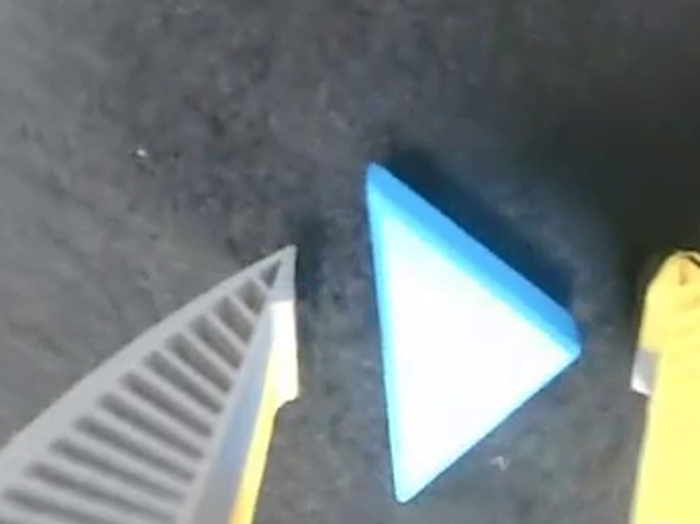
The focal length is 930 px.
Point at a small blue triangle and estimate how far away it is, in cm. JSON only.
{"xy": [452, 327], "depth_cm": 11.3}
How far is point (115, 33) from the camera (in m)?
0.10
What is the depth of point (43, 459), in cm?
8.7
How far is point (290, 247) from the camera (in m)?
0.12
